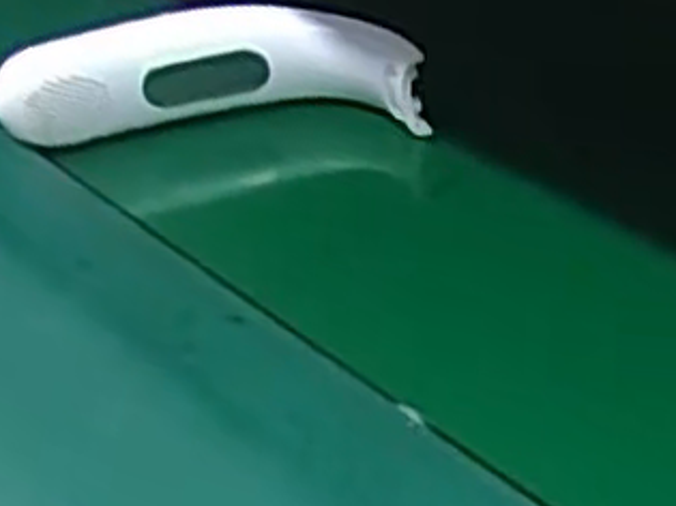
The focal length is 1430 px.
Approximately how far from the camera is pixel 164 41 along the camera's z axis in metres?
0.668

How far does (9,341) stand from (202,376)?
0.092 metres

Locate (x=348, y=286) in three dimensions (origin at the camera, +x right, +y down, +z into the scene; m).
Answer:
(0.005, 0.016, 0.687)

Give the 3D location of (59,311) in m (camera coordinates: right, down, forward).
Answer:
(-0.114, 0.024, 0.595)

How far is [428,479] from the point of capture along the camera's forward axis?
1.559 feet

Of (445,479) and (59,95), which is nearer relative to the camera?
(445,479)

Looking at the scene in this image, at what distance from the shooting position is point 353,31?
2.146 feet

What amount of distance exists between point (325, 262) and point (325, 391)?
179 millimetres

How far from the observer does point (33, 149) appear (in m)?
0.681

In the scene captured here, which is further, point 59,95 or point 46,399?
point 59,95

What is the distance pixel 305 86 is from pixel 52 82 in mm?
118

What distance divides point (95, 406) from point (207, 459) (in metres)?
0.061

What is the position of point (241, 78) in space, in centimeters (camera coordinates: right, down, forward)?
(-4.6, -8.3, 68.3)

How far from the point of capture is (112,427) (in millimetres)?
538

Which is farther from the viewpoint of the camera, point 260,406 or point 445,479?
point 260,406

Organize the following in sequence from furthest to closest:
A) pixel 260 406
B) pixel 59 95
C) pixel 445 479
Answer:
pixel 59 95 → pixel 260 406 → pixel 445 479

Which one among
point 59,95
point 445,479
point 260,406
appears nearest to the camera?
point 445,479

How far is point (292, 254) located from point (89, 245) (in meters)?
0.120

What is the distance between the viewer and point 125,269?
59.9 centimetres

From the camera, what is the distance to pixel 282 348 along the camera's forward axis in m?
0.545

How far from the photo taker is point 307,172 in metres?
0.699

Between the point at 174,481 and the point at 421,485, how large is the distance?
0.303 feet

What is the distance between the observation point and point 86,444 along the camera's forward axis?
536 mm
